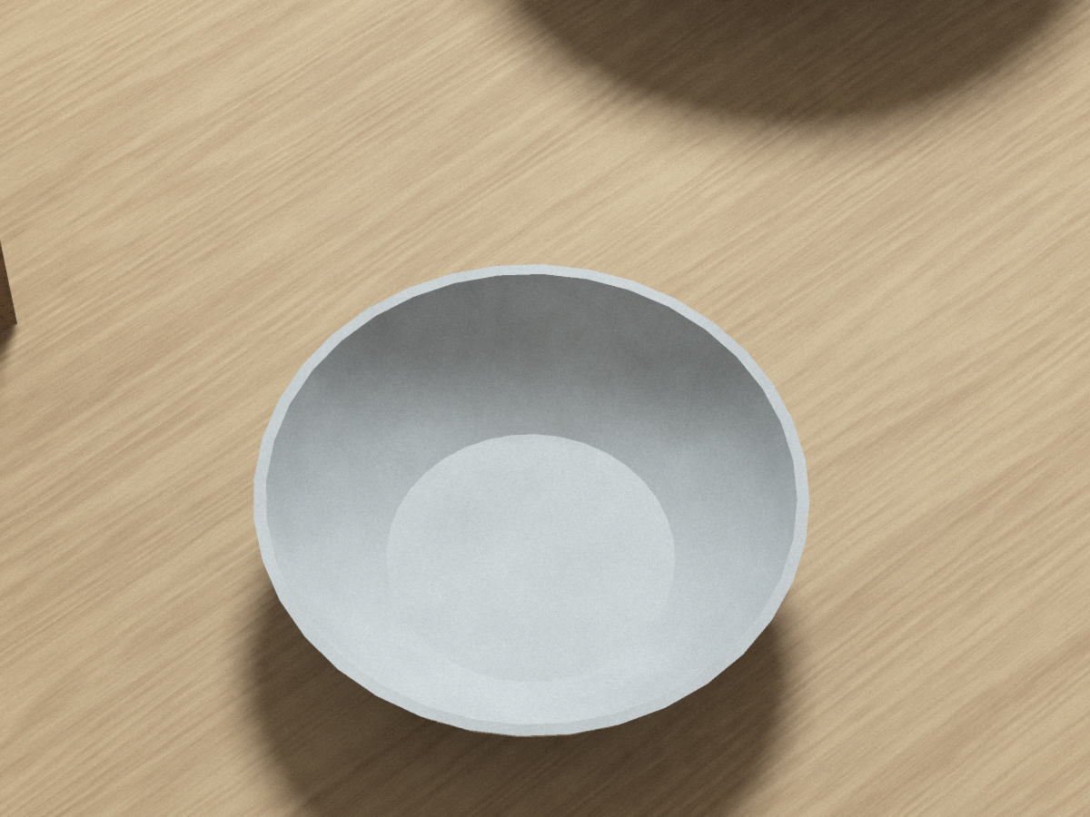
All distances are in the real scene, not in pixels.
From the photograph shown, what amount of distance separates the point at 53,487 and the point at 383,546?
8.7 cm

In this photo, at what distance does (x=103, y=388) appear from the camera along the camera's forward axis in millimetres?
892

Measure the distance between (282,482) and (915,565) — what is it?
0.526 ft

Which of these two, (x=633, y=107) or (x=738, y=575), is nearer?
(x=738, y=575)

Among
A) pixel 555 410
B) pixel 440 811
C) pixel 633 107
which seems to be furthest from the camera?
pixel 633 107

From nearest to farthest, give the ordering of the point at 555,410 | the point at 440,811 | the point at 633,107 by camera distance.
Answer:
the point at 440,811, the point at 555,410, the point at 633,107

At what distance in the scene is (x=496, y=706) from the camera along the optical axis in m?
0.83

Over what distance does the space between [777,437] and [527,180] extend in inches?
4.90

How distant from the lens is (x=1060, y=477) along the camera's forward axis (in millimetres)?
880

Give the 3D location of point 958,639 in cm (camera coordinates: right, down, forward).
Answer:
(10.3, 5.7, 85.3)

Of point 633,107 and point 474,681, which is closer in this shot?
point 474,681

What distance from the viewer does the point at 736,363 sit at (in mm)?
858

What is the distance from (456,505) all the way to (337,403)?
0.131 ft

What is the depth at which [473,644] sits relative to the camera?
846mm

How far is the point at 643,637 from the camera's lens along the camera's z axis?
0.85m

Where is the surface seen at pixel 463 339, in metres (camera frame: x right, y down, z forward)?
(-0.021, -0.017, 0.876)

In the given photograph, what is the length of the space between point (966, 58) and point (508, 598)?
0.22m

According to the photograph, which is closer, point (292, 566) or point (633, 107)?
point (292, 566)

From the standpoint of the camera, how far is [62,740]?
2.740 feet

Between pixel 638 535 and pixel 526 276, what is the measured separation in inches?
2.81

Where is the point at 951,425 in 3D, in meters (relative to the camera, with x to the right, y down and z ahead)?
(0.105, 0.004, 0.888)

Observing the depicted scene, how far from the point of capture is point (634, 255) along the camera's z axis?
3.009ft

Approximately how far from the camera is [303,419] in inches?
33.58
